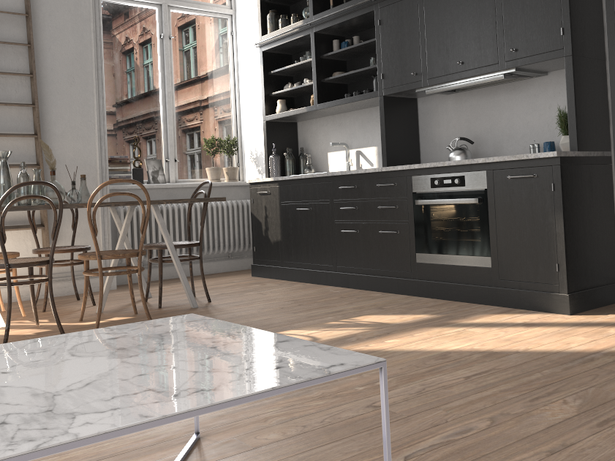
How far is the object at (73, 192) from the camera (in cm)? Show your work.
Opposite edges: (76, 167), (78, 203)
Physical span: about 25.2 cm
Span in pixels = sqrt((78 - 76)^2 + (203 - 167)^2) = 36 px
Focal length: about 650 px
Distance = focal length * physical span / span in pixels = 650 * 25.2 / 36 = 455.0 cm
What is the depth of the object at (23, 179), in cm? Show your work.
Opposite edges: (22, 161), (25, 204)
Physical span: about 29.1 cm
Span in pixels = sqrt((25 - 22)^2 + (204 - 161)^2) = 43 px
Distance = focal length * physical span / span in pixels = 650 * 29.1 / 43 = 439.9 cm
